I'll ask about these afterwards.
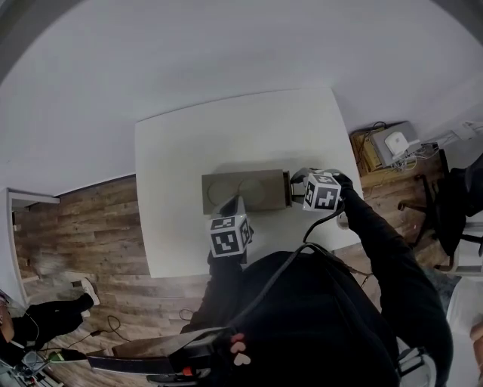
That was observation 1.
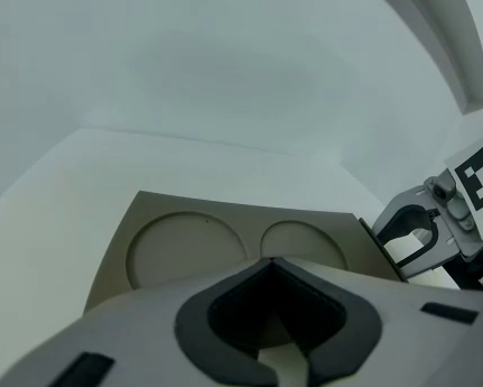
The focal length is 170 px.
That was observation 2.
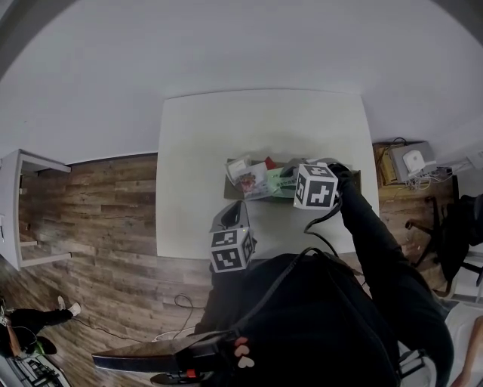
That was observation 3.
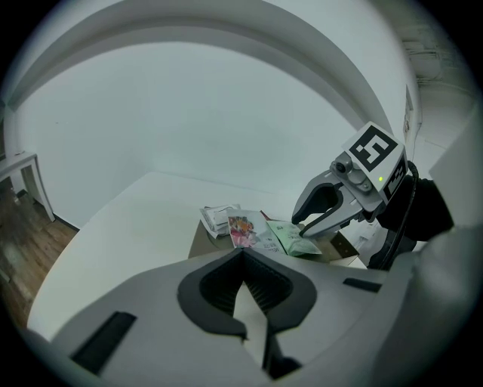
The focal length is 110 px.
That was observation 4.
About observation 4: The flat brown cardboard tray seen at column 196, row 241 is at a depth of 139 mm.
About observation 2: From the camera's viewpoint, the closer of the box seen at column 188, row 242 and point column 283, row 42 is the box seen at column 188, row 242.
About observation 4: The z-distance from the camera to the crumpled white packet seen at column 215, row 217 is 172 mm.
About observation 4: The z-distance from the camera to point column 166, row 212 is 249 mm.
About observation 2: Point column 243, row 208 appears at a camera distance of 159 mm.
